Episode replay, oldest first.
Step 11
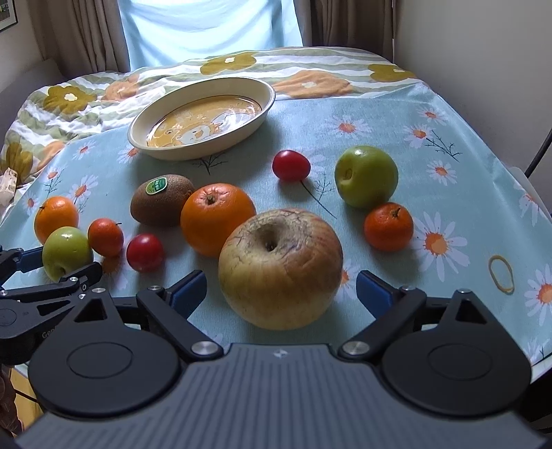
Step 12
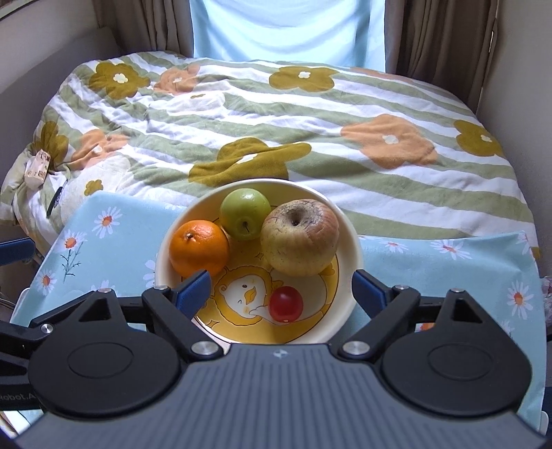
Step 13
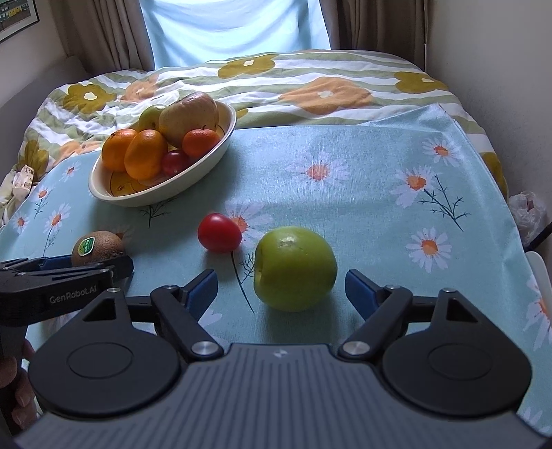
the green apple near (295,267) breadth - 4.4 cm.
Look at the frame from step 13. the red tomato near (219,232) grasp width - 3.7 cm.
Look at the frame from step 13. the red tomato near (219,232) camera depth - 19.2 cm.
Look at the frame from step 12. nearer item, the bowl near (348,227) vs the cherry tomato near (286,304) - The cherry tomato.
